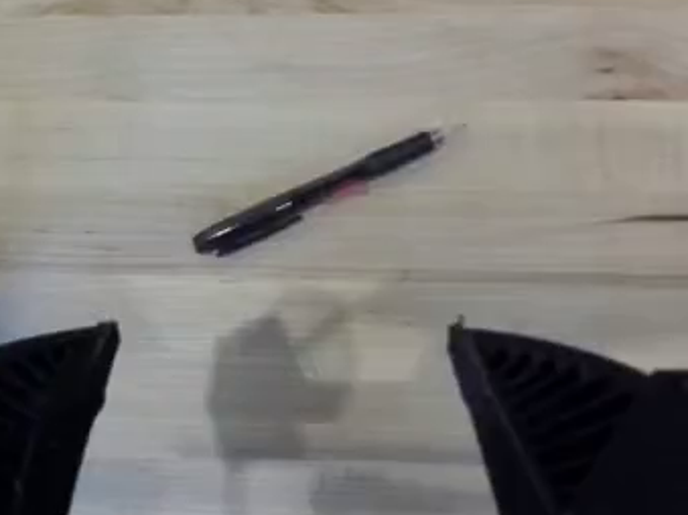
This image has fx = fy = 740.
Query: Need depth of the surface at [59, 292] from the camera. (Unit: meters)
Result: 0.370 m
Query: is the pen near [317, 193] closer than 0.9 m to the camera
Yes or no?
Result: yes
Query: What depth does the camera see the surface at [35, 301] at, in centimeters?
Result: 37.0 cm
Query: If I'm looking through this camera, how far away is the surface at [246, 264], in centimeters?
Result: 37.2 cm
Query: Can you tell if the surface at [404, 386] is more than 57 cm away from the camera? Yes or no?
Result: no
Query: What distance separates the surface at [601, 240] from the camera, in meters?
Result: 0.374 m
